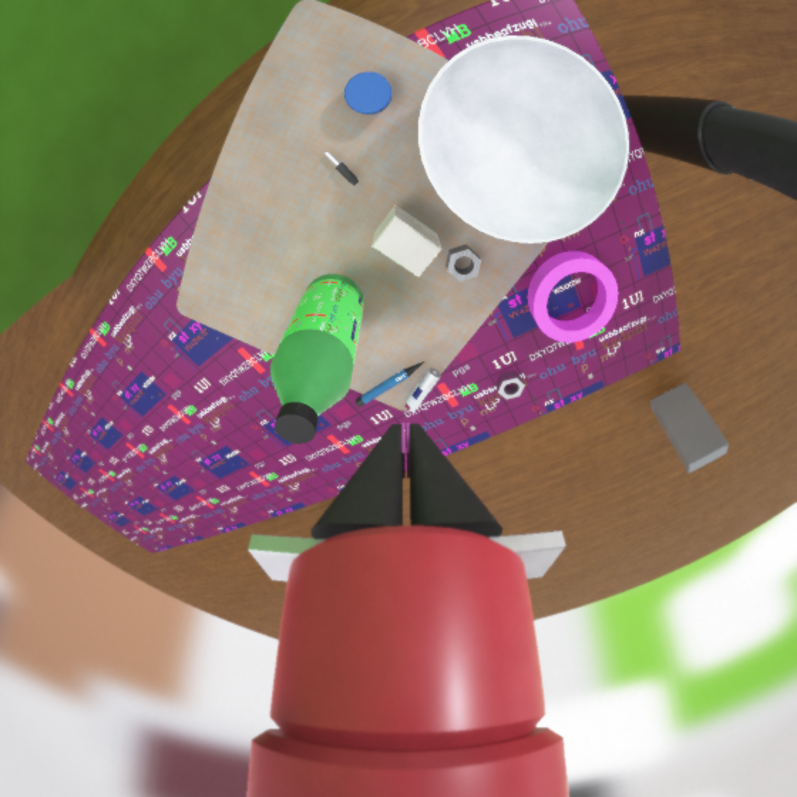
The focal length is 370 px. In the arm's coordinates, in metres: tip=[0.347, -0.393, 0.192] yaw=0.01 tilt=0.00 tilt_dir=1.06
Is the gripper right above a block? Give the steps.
Block: pixel (406, 241)
Going straight down, the gripper lands at: (402, 246)
Error right in the picture ≈ 0.004 m
Error up in the picture ≈ 0.005 m
Picture right, in the arm's axes = (cos(yaw), sin(yaw)) = (cos(0.01), sin(0.01)) = (1.000, 0.010)
Picture up, in the arm's axes = (-sin(yaw), cos(yaw)) = (-0.010, 1.000)
Move = error right × picture right + error up × picture up = 0.004 × (1.000, 0.010) + 0.005 × (-0.010, 1.000) = (0.004, 0.005) m
Target = tip + move = (0.347, -0.393) + (0.004, 0.005) = (0.351, -0.388) m
Distance to move = √(0.004² + 0.005²) = 0.006 m
Lined up (within 0.02 m)? 0.006 < 0.02, so yes
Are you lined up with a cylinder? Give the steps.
Cylinder: pixel (367, 93)
Going straight down, the gripper lands at: (402, 246)
Error right in the picture ≈ -0.027 m
Error up in the picture ≈ 0.141 m
Picture right, in the arm's axes = (cos(yaw), sin(yaw)) = (cos(0.01), sin(0.01)) = (1.000, 0.010)
Picture up, in the arm's axes = (-sin(yaw), cos(yaw)) = (-0.010, 1.000)
Move = error right × picture right + error up × picture up = -0.027 × (1.000, 0.010) + 0.141 × (-0.010, 1.000) = (-0.028, 0.141) m
Target = tip + move = (0.347, -0.393) + (-0.028, 0.141) = (0.319, -0.252) m
Distance to move = √((-0.028)² + 0.141²) = 0.144 m
Lined up (within 0.02 m)? 0.144 ≥ 0.02, so no
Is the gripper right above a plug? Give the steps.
Plug: pixel (343, 170)
Going straight down, the gripper lands at: (402, 246)
Error right in the picture ≈ -0.053 m
Error up in the picture ≈ 0.068 m
Picture right, in the arm's axes = (cos(yaw), sin(yaw)) = (cos(0.01), sin(0.01)) = (1.000, 0.010)
Picture up, in the arm's axes = (-sin(yaw), cos(yaw)) = (-0.010, 1.000)
Move = error right × picture right + error up × picture up = -0.053 × (1.000, 0.010) + 0.068 × (-0.010, 1.000) = (-0.054, 0.067) m
Target = tip + move = (0.347, -0.393) + (-0.054, 0.067) = (0.293, -0.326) m
Distance to move = √((-0.054)² + 0.067²) = 0.086 m
Lined up (within 0.02 m)? 0.086 ≥ 0.02, so no
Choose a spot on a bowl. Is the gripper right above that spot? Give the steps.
Bowl: pixel (523, 138)
Going straight down, the gripper lands at: (402, 246)
Error right in the picture ≈ 0.117 m
Error up in the picture ≈ 0.103 m
Picture right, in the arm's axes = (cos(yaw), sin(yaw)) = (cos(0.01), sin(0.01)) = (1.000, 0.010)
Picture up, in the arm's axes = (-sin(yaw), cos(yaw)) = (-0.010, 1.000)
Move = error right × picture right + error up × picture up = 0.117 × (1.000, 0.010) + 0.103 × (-0.010, 1.000) = (0.116, 0.104) m
Target = tip + move = (0.347, -0.393) + (0.116, 0.104) = (0.463, -0.289) m
Distance to move = √(0.116² + 0.104²) = 0.156 m
Lined up (within 0.02 m)? 0.156 ≥ 0.02, so no
